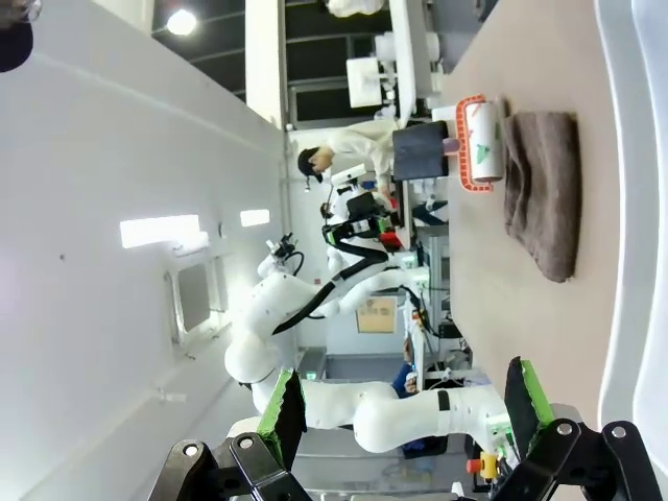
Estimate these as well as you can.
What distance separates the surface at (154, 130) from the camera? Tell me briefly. It's roughly 2.56 m from the lens.
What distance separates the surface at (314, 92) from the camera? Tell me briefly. It's roughly 5.82 m from the lens.
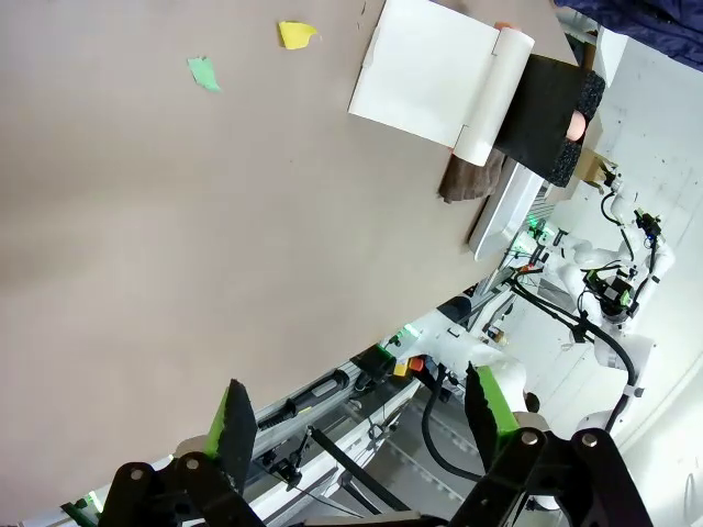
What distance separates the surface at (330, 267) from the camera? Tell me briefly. It's roughly 0.39 m from the lens.
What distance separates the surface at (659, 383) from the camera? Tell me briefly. It's roughly 3.06 m from the lens.
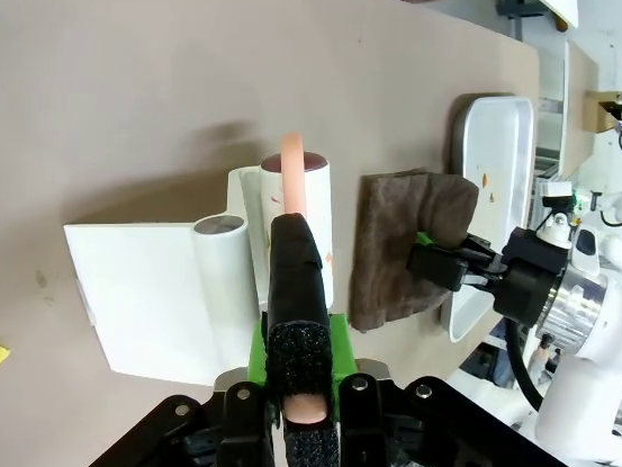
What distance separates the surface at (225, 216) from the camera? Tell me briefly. It's roughly 0.18 m from the lens.
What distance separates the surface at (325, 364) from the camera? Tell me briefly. It's roughly 0.11 m from the lens.
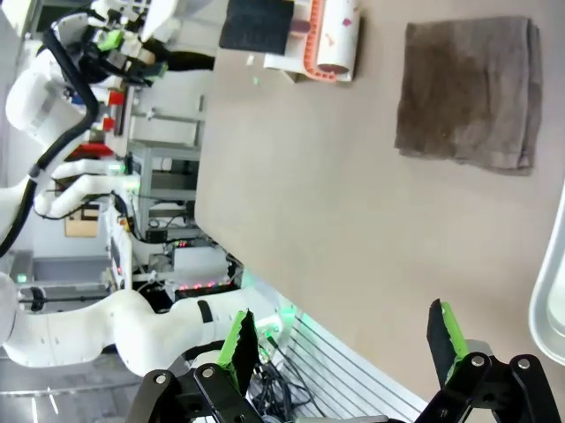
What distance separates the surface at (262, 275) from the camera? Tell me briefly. It's roughly 0.58 m from the lens.
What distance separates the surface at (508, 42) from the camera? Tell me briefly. It's roughly 0.22 m from the lens.
